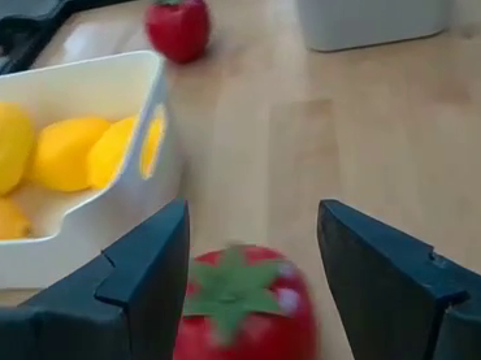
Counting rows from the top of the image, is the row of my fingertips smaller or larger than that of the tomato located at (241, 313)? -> smaller
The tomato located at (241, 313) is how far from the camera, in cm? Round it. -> 15 centimetres
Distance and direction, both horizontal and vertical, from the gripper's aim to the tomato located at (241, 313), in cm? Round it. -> left: 0 centimetres / down: 5 centimetres
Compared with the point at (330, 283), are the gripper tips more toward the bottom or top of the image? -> top
